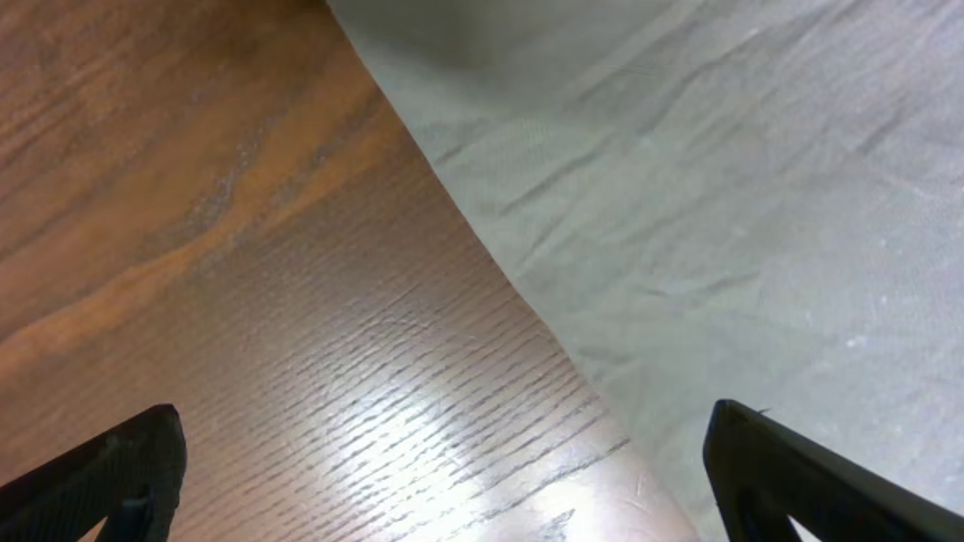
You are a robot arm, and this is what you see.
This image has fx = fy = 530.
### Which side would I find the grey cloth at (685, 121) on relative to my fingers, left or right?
right

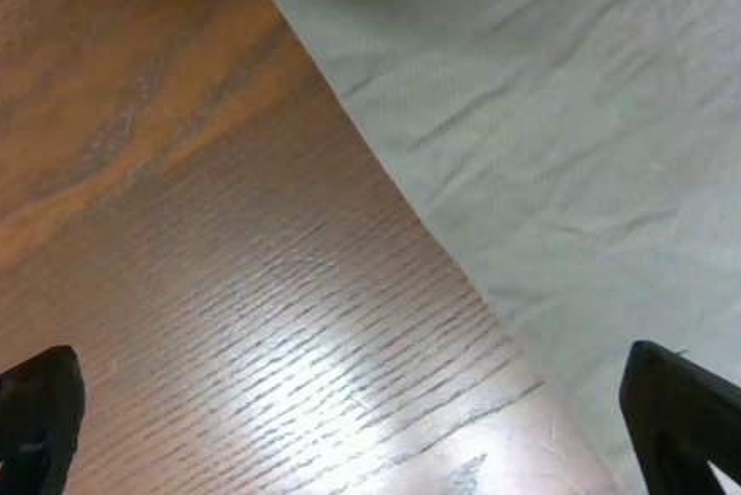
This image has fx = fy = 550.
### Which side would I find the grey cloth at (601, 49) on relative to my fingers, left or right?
right

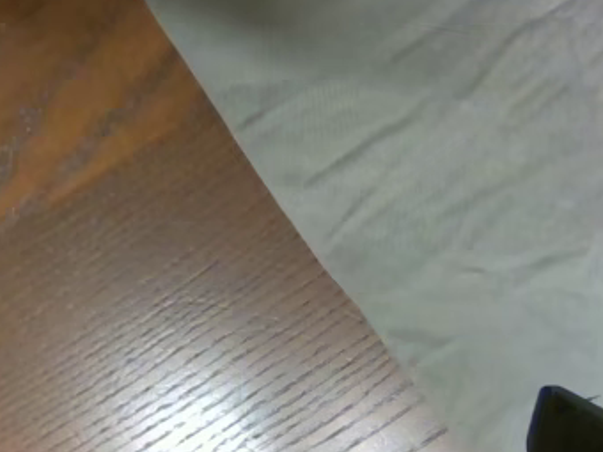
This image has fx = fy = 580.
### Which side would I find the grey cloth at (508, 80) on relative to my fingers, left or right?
right

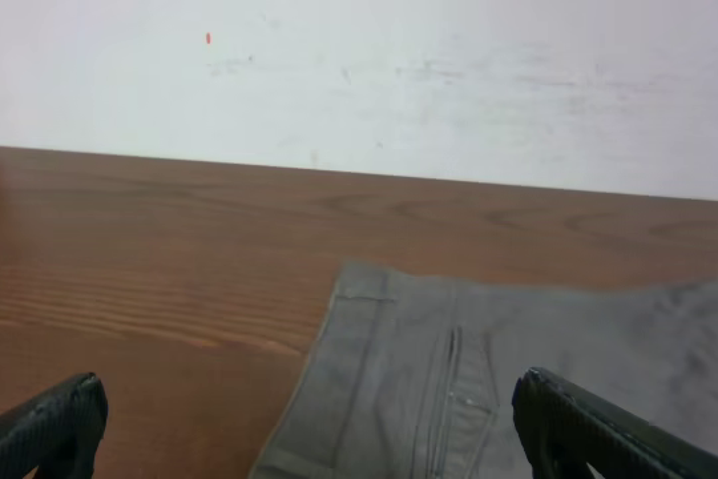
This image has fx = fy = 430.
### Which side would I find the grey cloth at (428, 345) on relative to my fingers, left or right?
right

